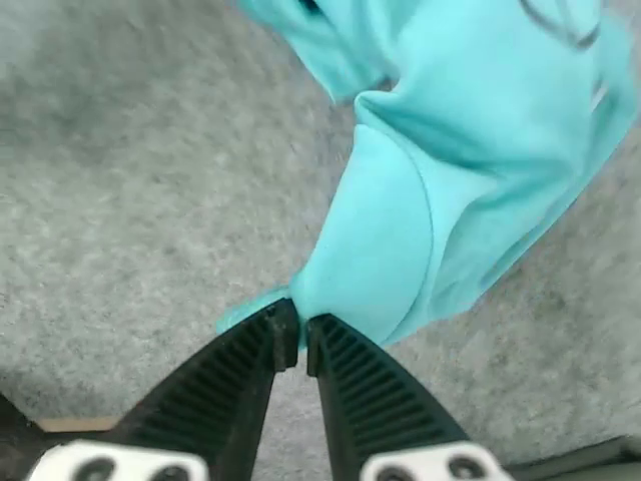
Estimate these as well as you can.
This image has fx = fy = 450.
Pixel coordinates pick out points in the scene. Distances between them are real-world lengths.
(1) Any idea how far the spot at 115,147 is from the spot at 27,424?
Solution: 17.6 centimetres.
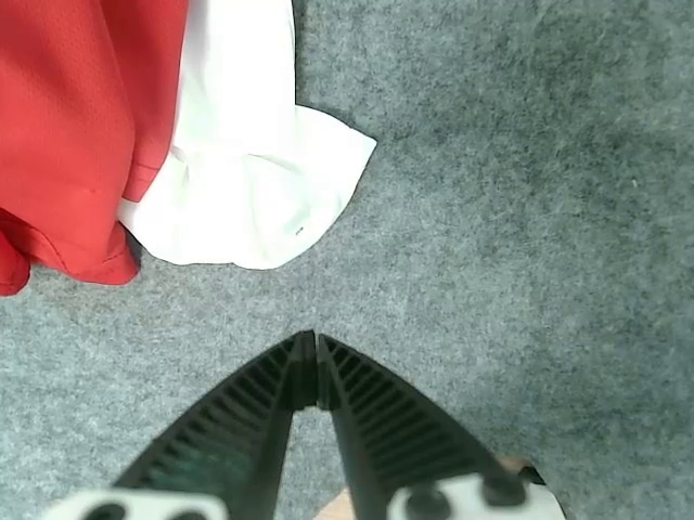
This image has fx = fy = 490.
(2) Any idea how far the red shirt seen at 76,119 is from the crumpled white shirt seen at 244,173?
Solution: 6.5 centimetres.
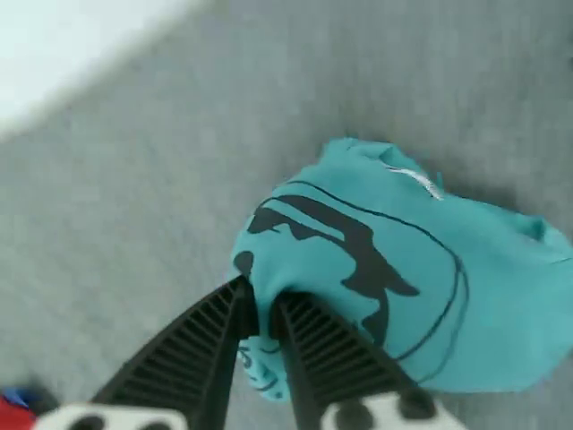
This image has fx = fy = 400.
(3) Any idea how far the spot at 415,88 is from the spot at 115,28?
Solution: 30.0 centimetres.
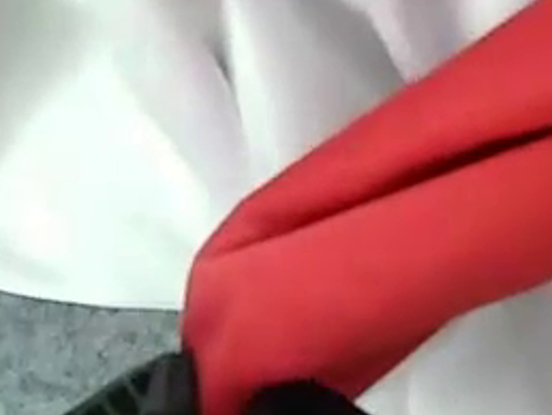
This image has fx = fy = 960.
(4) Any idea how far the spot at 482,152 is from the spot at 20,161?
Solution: 9.1 centimetres.
